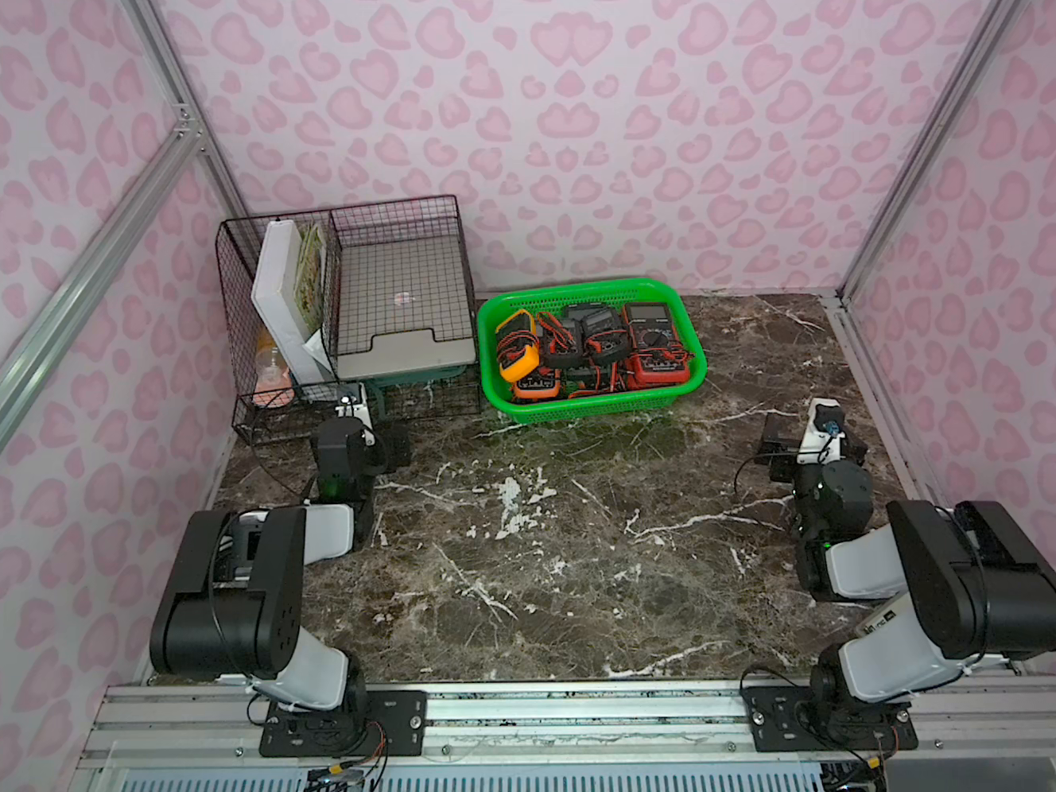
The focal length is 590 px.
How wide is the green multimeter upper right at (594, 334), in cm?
11.1
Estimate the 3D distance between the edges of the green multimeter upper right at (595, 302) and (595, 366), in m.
0.133
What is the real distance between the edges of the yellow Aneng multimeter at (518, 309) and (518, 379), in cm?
14.7
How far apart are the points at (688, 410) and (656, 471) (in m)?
0.138
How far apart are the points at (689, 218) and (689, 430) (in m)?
0.403
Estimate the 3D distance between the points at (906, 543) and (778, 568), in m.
0.390
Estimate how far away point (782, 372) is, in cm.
111.1
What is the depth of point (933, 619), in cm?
48.3
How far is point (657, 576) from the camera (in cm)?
86.9
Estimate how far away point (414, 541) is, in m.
0.907
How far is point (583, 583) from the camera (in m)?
0.865
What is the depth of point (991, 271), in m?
0.901
